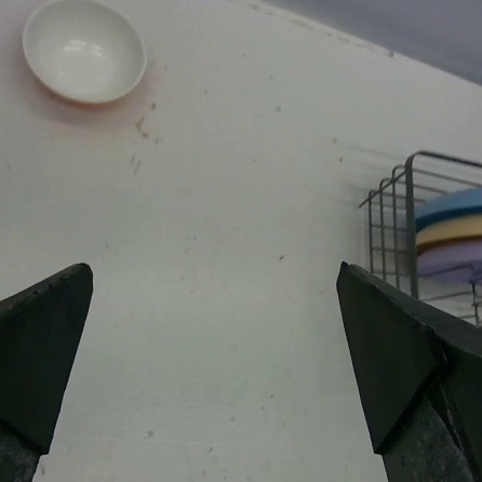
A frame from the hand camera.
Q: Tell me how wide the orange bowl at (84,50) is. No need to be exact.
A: about 120 mm
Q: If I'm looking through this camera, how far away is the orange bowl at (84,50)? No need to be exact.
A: about 464 mm
